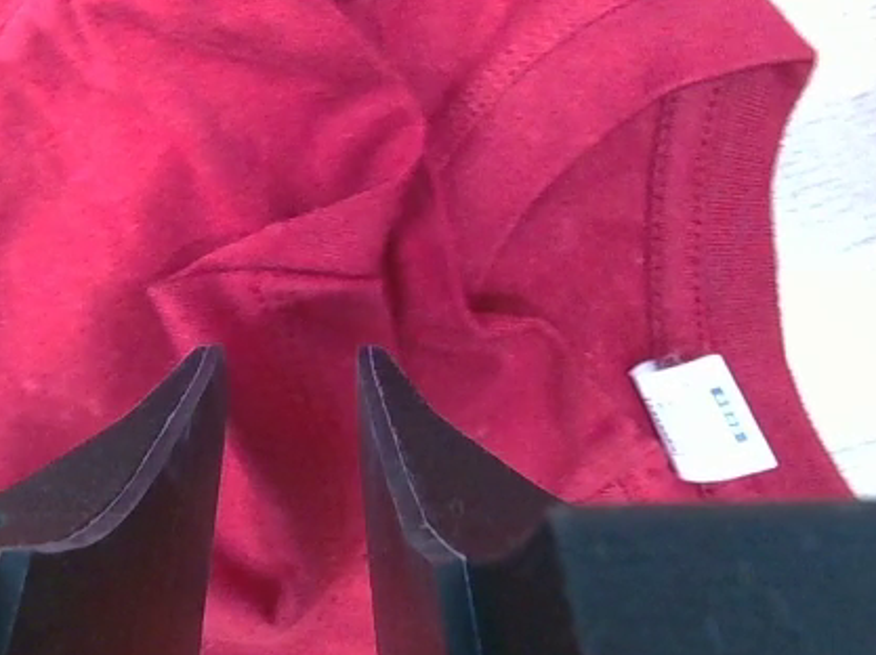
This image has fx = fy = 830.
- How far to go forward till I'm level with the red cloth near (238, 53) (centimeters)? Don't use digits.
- four centimetres
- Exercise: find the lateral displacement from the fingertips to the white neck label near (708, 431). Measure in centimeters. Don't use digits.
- right by eight centimetres
